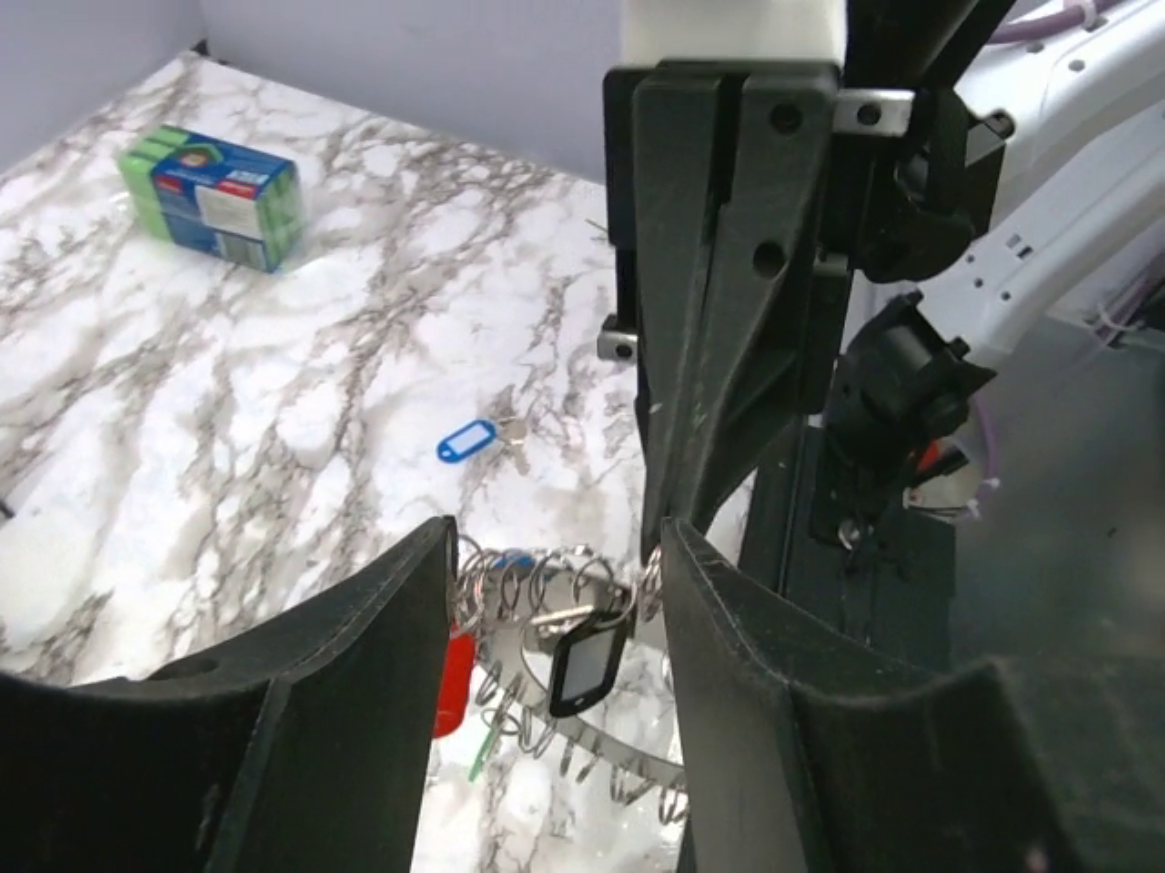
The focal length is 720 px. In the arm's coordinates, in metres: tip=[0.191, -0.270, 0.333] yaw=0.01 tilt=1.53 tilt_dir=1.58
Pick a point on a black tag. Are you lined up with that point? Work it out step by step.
Black tag: pixel (588, 653)
Where the gripper would land, going straight down: (496, 821)
Error right in the picture ≈ 0.012 m
Error up in the picture ≈ -0.010 m (measured parallel to the ground, though from here the point appears above the landing spot)
Picture right, in the arm's axes = (cos(yaw), sin(yaw)) = (cos(0.01), sin(0.01)) = (1.000, 0.010)
Picture up, in the arm's axes = (-sin(yaw), cos(yaw)) = (-0.010, 1.000)
Move = error right × picture right + error up × picture up = 0.012 × (1.000, 0.010) + (-0.010) × (-0.010, 1.000) = (0.012, -0.010) m
Target = tip + move = (0.191, -0.270) + (0.012, -0.010) = (0.203, -0.280) m
Length of the move = √(0.012² + (-0.010)²) = 0.016 m
Lined up (within 0.02 m)? 0.016 < 0.02, so yes
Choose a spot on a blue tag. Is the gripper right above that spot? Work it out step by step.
Blue tag: pixel (463, 444)
Where the gripper would land, going straight down: (496, 821)
Error right in the picture ≈ -0.045 m
Error up in the picture ≈ 0.252 m
Picture right, in the arm's axes = (cos(yaw), sin(yaw)) = (cos(0.01), sin(0.01)) = (1.000, 0.010)
Picture up, in the arm's axes = (-sin(yaw), cos(yaw)) = (-0.010, 1.000)
Move = error right × picture right + error up × picture up = -0.045 × (1.000, 0.010) + 0.252 × (-0.010, 1.000) = (-0.048, 0.252) m
Target = tip + move = (0.191, -0.270) + (-0.048, 0.252) = (0.143, -0.018) m
Length of the move = √((-0.048)² + 0.252²) = 0.257 m
Lined up (within 0.02 m)? 0.257 ≥ 0.02, so no
